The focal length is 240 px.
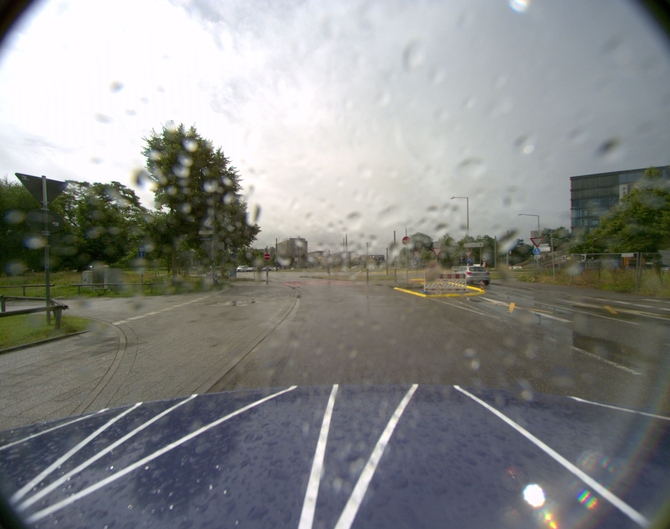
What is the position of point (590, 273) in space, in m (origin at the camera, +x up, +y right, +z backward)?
(-0.35, 14.80, -13.70)

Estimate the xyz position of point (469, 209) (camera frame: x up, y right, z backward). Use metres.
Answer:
(6.87, 15.80, -27.90)

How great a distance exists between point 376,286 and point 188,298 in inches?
473

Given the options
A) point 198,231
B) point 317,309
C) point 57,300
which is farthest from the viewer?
point 198,231

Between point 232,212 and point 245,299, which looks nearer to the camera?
point 245,299

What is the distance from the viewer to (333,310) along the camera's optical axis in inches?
344

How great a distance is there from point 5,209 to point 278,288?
27.5 metres

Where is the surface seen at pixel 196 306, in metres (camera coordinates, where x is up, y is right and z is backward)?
(-1.63, -5.79, -9.73)

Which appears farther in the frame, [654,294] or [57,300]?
[57,300]

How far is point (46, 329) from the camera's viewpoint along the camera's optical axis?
5705mm

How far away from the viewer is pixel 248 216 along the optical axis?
28332 mm

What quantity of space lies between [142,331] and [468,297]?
12.4 meters

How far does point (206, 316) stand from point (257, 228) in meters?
24.3

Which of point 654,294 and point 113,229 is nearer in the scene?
point 654,294

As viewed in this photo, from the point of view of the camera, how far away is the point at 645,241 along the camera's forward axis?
102 feet

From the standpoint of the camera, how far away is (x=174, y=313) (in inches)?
330

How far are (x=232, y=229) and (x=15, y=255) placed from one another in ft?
67.9

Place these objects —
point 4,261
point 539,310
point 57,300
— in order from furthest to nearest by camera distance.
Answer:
1. point 4,261
2. point 539,310
3. point 57,300

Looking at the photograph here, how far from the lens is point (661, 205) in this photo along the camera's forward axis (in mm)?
30108

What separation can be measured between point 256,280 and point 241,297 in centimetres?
1404

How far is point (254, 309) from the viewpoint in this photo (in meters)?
9.13

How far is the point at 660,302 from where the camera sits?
984 cm

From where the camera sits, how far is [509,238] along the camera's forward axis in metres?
50.6
